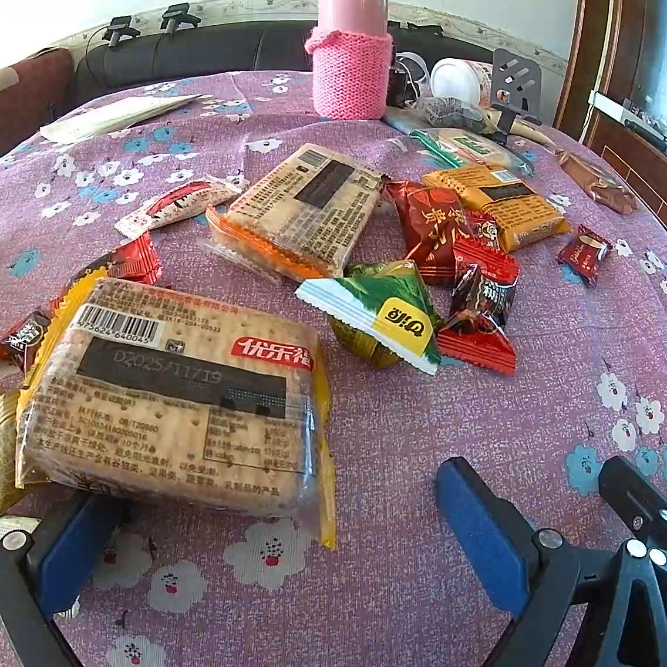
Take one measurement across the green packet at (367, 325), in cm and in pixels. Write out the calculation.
Actual size ~ 3.6 cm
Edges: (367, 264), (368, 360)
Size in the image = sqrt((368 - 367)**2 + (360 - 264)**2) = 96 px
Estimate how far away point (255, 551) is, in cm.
9.9
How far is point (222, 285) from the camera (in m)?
0.17
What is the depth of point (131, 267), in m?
0.15
